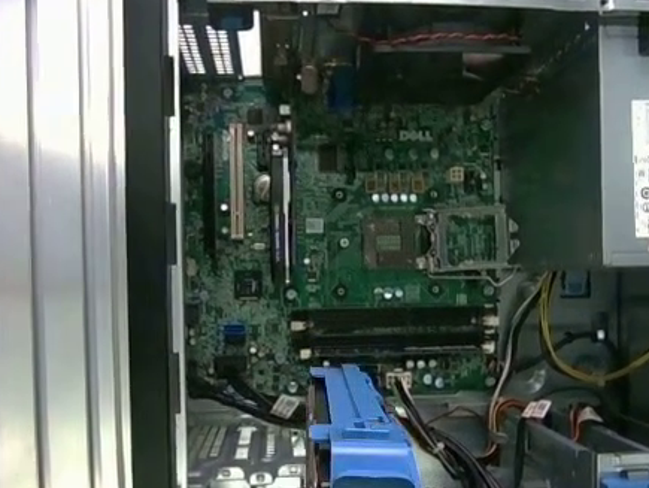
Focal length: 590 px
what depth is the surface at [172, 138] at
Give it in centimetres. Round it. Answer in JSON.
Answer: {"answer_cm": 31}
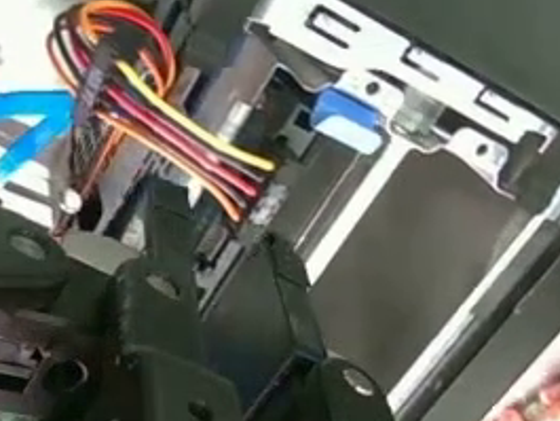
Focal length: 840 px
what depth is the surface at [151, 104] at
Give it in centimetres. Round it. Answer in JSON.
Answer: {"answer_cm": 20}
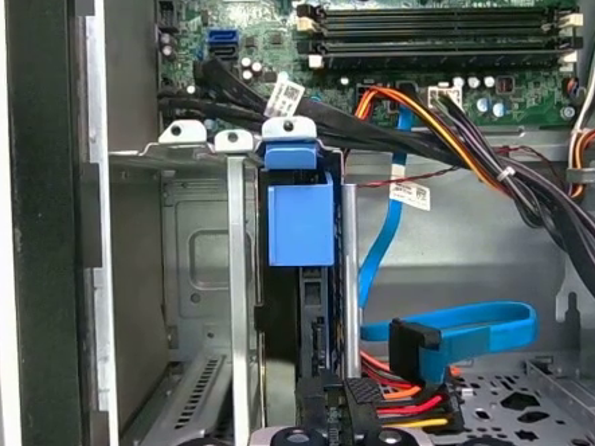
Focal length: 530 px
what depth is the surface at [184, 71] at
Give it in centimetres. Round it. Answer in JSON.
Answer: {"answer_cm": 31}
